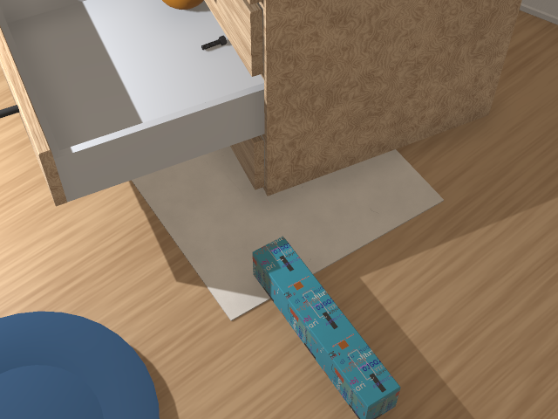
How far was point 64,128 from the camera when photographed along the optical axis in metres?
0.94

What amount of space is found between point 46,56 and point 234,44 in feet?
0.82

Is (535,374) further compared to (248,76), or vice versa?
(248,76)

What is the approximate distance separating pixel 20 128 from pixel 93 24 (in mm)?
157

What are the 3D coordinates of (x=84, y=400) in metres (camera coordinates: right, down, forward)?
(-0.188, 0.184, 0.859)

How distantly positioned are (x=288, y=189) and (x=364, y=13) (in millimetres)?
244

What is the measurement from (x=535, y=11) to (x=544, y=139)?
217 millimetres

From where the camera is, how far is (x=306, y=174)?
3.310 ft

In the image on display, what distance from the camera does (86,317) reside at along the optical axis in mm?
917

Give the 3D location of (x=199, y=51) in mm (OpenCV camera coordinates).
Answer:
(-90, -178, 1005)

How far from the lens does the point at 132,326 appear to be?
0.91 meters

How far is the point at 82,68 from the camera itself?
3.244 feet

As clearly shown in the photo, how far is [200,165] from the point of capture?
3.394ft

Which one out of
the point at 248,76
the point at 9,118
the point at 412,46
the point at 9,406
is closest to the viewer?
the point at 9,406

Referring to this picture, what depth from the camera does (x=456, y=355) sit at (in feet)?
2.93

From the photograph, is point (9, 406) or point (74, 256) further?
point (74, 256)

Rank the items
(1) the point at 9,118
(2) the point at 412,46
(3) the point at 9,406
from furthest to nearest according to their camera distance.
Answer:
(1) the point at 9,118 > (2) the point at 412,46 > (3) the point at 9,406

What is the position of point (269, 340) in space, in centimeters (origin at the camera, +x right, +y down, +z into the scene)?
(-0.9, 13.2, 90.3)

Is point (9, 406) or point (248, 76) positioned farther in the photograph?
point (248, 76)

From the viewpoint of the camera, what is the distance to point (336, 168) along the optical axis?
3.369 feet

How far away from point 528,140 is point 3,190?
61.8cm

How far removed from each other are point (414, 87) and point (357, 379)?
0.34 metres

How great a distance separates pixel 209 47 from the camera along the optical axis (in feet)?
3.29
